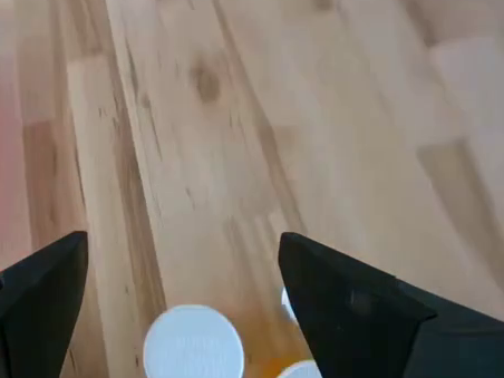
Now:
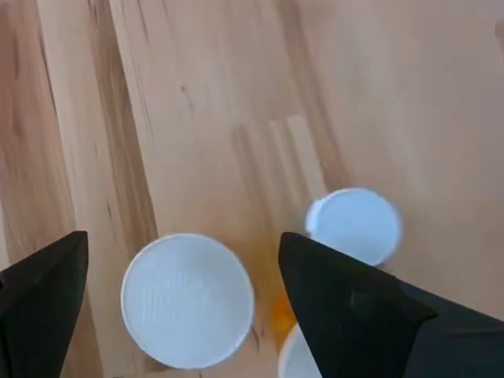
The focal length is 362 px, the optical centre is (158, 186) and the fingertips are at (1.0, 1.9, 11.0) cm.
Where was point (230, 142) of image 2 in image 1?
[223, 232]
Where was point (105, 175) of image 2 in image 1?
[124, 259]
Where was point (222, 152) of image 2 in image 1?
[217, 239]
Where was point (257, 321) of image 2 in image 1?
out of view
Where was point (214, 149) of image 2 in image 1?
[211, 238]
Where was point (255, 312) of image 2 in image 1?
[246, 372]
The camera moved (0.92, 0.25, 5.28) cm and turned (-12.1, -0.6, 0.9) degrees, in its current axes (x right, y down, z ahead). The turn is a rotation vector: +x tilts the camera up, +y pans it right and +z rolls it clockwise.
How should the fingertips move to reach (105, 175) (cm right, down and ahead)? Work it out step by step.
Same point in image 1: (124, 259)
Lens distortion: small
With the camera's turn undone = (124, 259) rotated by (12.1, 0.6, -0.9) degrees = (129, 182)
Parallax in x = 129 - 105 = 24 px
Pixels from centre = 129 - 158 = -29 px
Depth = (focal length * move right - pixels from centre * move ahead) / parallax = (362 * 0.92 - (-29) * 5.28) / 24 = (333.04 - (-153.12)) / 24 = 486.16 / 24 = 20.3 cm
Right of the camera = (x - centre x) * depth / focal length = (105 - 158) * 20.3 / 362 = -3.0 cm
Down from the camera = (y - centre y) * depth / focal length = (175 - 186) * 20.3 / 362 = -0.6 cm
From the fingertips = (right, down, depth) - fingertips = (-3.0, -0.6, 20.3) - (1.0, 1.9, 11.0) = (-4.0, -2.5, 9.3) cm
Would closing now pinch that exact spot? no
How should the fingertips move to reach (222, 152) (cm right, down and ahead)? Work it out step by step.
Same point in image 1: (217, 239)
Lens distortion: small
With the camera's turn undone = (217, 239) rotated by (12.1, 0.6, -0.9) degrees = (221, 161)
Parallax in y = 161 - 152 = 9 px, too small to triangulate
Depth ≈ 19.4 cm
Right of the camera = (x - centre x) * depth / focal length = (222 - 158) * 19.4 / 362 = 3.4 cm
Down from the camera = (y - centre y) * depth / focal length = (152 - 186) * 19.4 / 362 = -1.8 cm
From the fingertips = (right, down, depth) - fingertips = (3.4, -1.8, 19.4) - (1.0, 1.9, 11.0) = (2.4, -3.7, 8.4) cm
Would closing now pinch that exact spot? no
